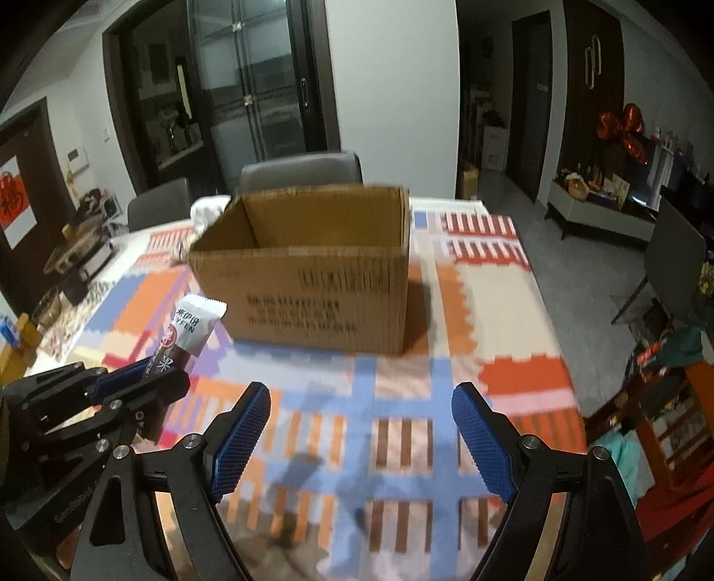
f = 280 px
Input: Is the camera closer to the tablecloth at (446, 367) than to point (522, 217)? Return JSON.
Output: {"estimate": true}
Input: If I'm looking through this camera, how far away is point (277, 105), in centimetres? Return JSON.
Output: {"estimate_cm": 115}
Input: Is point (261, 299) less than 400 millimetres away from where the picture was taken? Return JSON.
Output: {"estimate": true}
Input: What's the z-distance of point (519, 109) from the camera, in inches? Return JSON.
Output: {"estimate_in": 85}
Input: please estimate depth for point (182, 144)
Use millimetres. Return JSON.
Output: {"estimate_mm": 2262}
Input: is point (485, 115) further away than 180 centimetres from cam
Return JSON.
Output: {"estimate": true}
